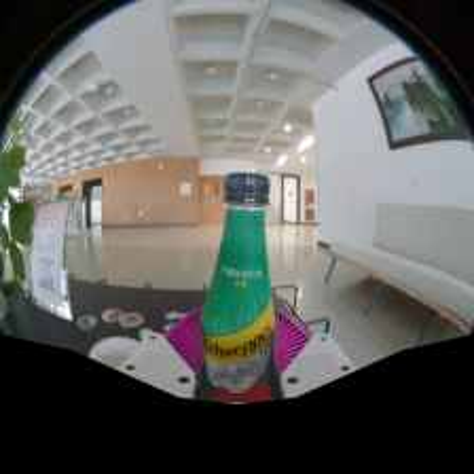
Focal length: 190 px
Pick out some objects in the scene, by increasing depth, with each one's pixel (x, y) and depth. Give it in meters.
1. white bowl: [111, 352], 0.166 m
2. round colorful sticker: [111, 316], 0.349 m
3. round colorful sticker: [130, 320], 0.354 m
4. white sign board: [185, 187], 7.001 m
5. wooden door: [212, 208], 7.268 m

